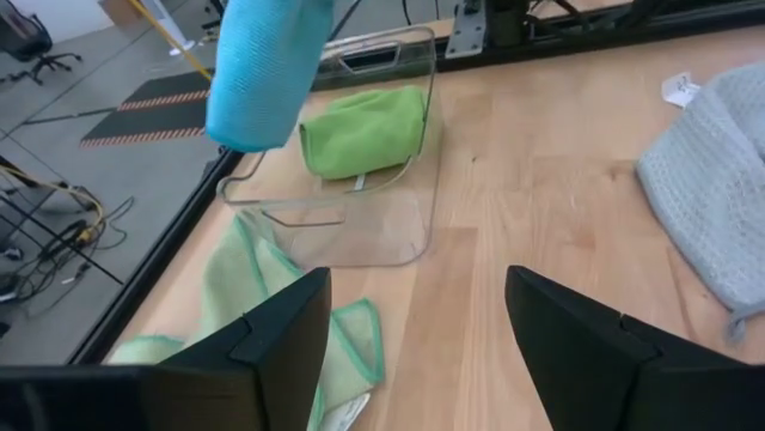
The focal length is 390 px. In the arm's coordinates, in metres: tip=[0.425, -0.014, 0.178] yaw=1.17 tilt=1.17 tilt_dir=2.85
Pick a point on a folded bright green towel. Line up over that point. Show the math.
Folded bright green towel: pixel (360, 133)
Spot straight below the gripper: below the picture
Offset right in the picture ≈ -0.072 m
Offset up in the picture ≈ 0.306 m
Picture right, in the arm's axes = (cos(yaw), sin(yaw)) = (cos(1.17), sin(1.17)) = (0.390, 0.921)
Picture up, in the arm's axes = (-sin(yaw), cos(yaw)) = (-0.921, 0.390)
Move = offset right × picture right + offset up × picture up = -0.072 × (0.390, 0.921) + 0.306 × (-0.921, 0.390) = (-0.310, 0.053) m
Goal = tip + move = (0.425, -0.014) + (-0.310, 0.053) = (0.115, 0.039) m
Length of the move = √((-0.310)² + 0.053²) = 0.314 m
Lined up before the move (within 0.02 m)? 0.314 ≥ 0.02, so no
